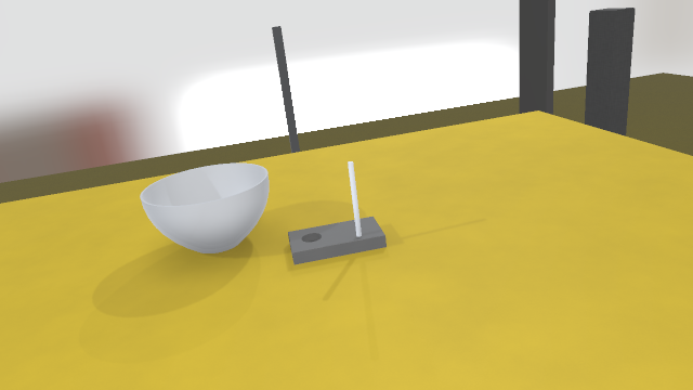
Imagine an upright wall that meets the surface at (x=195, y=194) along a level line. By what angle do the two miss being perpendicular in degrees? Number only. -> 68
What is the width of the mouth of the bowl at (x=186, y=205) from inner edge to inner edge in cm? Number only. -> 10
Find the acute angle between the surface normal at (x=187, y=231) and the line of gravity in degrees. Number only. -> 67
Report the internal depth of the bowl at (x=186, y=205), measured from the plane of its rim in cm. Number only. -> 5
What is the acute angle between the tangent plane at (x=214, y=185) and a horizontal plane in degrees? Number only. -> 72
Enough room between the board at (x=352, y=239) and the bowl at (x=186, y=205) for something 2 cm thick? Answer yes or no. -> Yes
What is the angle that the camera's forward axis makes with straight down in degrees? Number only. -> 70
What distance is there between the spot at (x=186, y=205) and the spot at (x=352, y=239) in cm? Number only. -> 13
